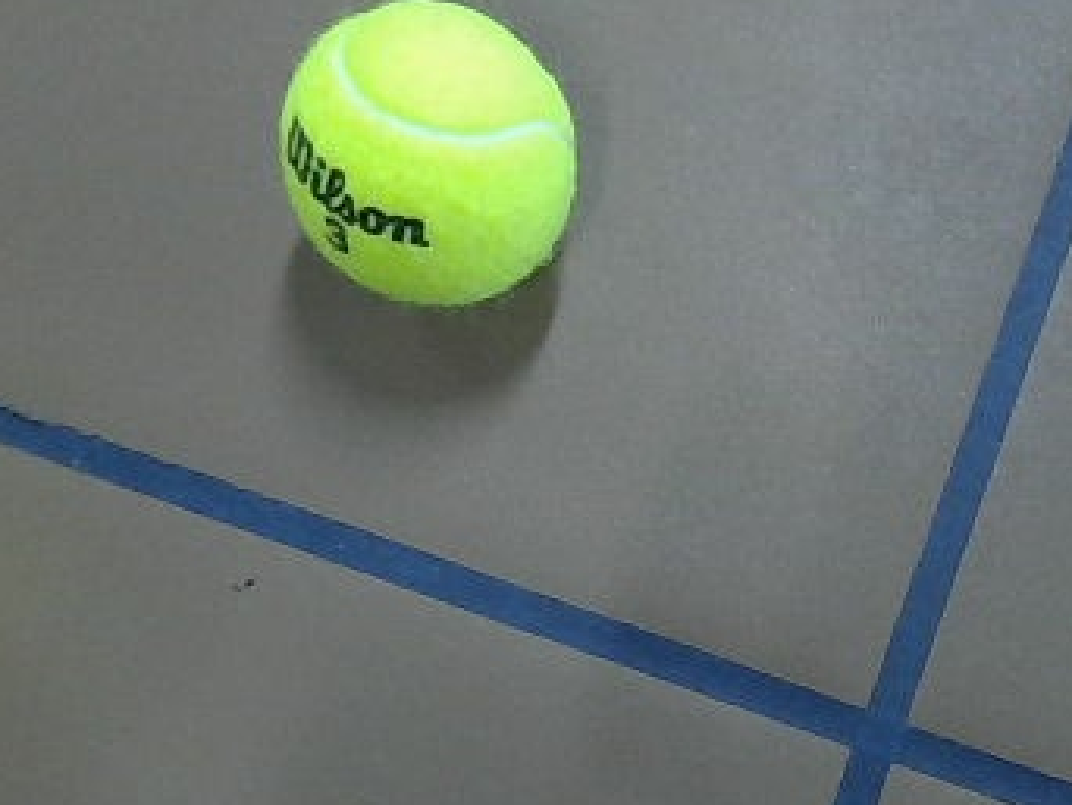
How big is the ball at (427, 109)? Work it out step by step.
Real span ≈ 6.5 cm
Opposite edges: (427, 1), (427, 302)
Apparent span = 302 - 1 = 301 px
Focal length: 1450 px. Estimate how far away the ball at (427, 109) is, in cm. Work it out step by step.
Distance = focal length × real span / apparent span = 1450 × 6.5 / 301 = 31.3 cm
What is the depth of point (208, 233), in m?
0.37
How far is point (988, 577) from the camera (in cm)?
36.1
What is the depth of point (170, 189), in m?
0.38
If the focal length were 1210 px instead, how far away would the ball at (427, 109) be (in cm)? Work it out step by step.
Distance = focal length × real span / apparent span = 1210 × 6.5 / 301 = 26.1 cm
